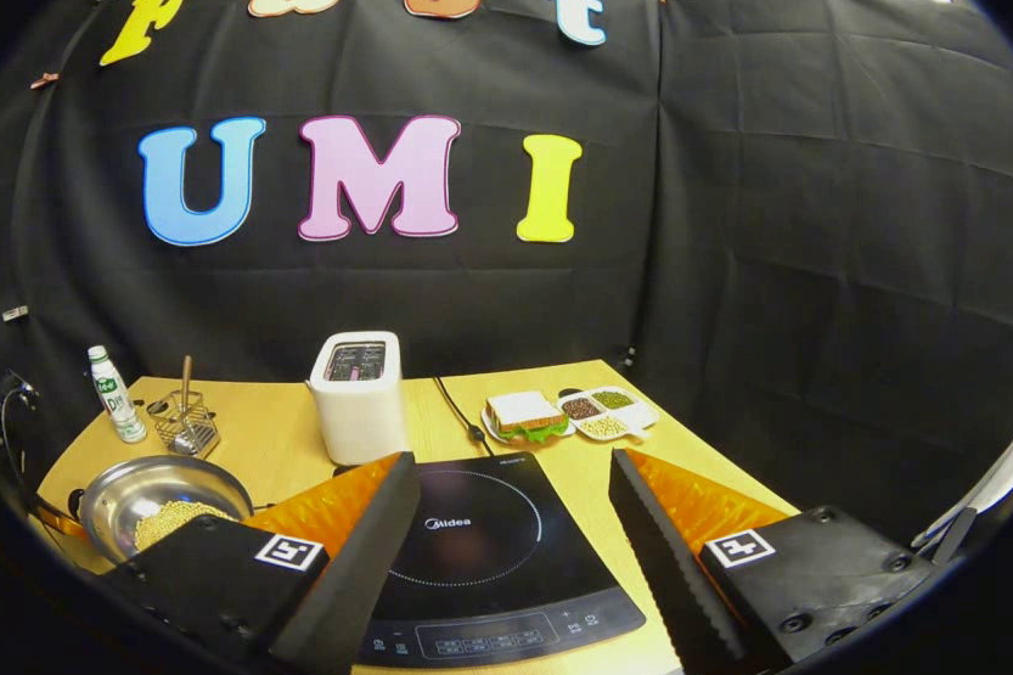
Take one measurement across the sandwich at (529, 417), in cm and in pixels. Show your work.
Physical span ≈ 12.3 cm
Endpoints: (489, 417), (566, 417)
Span in pixels = 566 - 489 = 77 px
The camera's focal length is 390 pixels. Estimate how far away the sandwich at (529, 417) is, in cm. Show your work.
Depth = focal length * physical span / span in pixels = 390 * 12.3 / 77 = 62.3 cm
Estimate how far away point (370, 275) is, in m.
0.884
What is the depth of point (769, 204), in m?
0.837
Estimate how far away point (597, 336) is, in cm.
118.4
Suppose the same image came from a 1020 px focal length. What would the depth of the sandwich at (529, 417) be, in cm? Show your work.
Depth = focal length * physical span / span in pixels = 1020 * 12.3 / 77 = 162.9 cm
